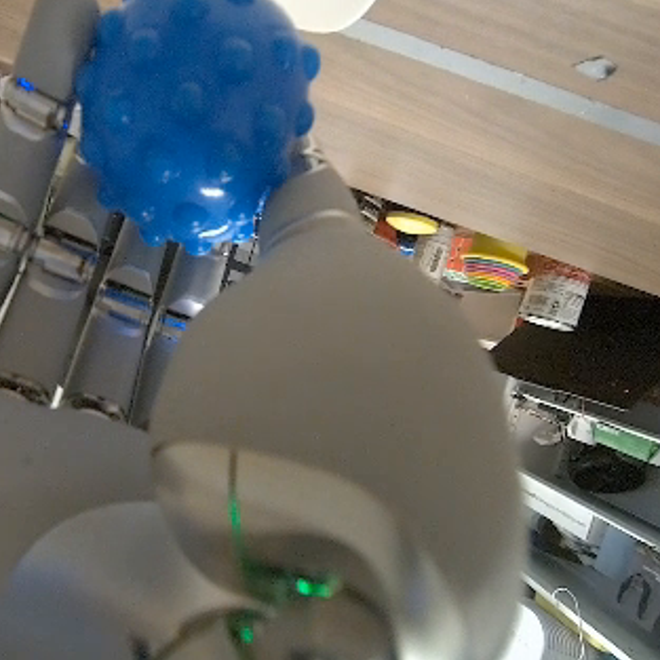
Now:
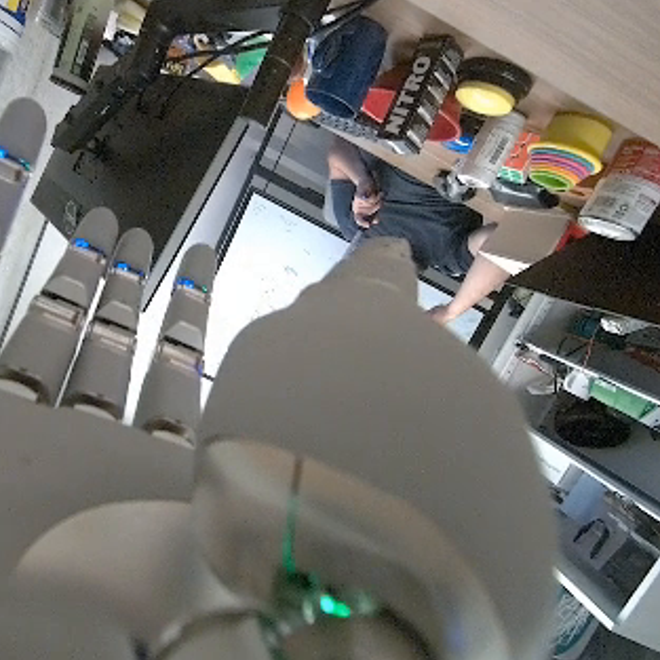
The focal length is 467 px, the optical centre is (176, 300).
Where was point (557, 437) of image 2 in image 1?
[574, 486]
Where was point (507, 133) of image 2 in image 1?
[440, 244]
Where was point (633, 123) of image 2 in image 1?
[536, 247]
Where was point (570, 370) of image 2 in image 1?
[571, 416]
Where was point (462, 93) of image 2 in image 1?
[391, 220]
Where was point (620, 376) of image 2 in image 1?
[620, 418]
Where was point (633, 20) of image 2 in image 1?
[502, 194]
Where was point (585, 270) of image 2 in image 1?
[543, 351]
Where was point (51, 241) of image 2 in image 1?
hidden
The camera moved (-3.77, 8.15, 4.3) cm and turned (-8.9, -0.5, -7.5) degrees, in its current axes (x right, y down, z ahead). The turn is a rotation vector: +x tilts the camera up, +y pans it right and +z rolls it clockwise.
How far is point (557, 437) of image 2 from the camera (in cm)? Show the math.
In image 1: (574, 486)
Lens distortion: small, but non-square pixels can throw off triangulation
Depth by eye ≈ 202.8 cm
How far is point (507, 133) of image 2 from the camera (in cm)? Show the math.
In image 1: (440, 244)
Lens distortion: small, but non-square pixels can throw off triangulation
Depth by eye ≈ 65.4 cm
